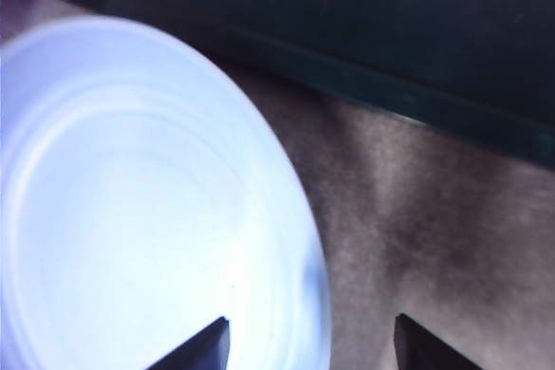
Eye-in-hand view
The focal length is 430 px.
**Checking alignment with the plate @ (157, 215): does the arm go left or right?**
left

**up/down in my cam frame to face the plate**
up

**how far forward must the claw go to be level with the plate**
2.5 inches

